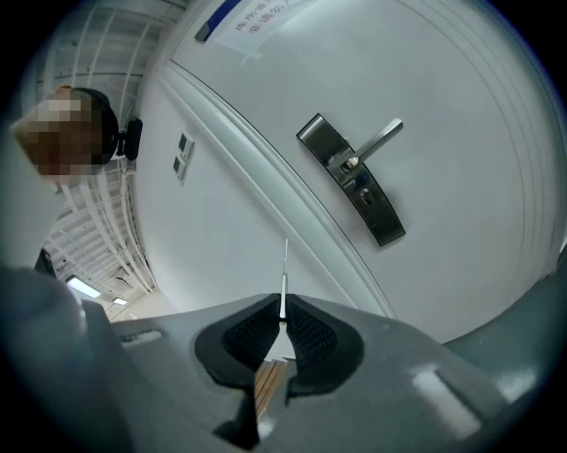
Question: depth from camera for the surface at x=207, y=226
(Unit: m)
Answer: 0.518

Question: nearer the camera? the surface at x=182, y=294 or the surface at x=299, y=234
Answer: surface at x=299, y=234

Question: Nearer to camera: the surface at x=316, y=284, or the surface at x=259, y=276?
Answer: surface at x=316, y=284

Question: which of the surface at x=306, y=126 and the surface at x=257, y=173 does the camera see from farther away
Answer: surface at x=257, y=173

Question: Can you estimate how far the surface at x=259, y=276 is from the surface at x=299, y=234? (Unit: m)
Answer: 0.282

